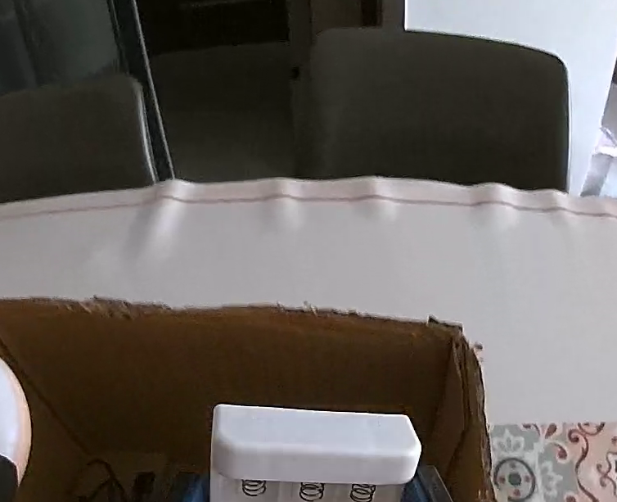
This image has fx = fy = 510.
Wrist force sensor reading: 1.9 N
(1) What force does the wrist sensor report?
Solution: The wrist sensor reports a force of 1.9 N.
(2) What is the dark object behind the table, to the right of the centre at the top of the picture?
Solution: The backrest of a chair
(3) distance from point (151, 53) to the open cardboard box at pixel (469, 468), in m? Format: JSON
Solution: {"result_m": 3.534}
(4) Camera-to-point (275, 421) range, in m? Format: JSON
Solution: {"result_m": 0.105}
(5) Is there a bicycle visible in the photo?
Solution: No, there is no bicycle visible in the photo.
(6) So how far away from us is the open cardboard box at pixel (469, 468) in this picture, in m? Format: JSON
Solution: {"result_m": 0.154}
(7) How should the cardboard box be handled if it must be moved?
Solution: It should be supported from beneath and kept upright so that its contents do not spill.
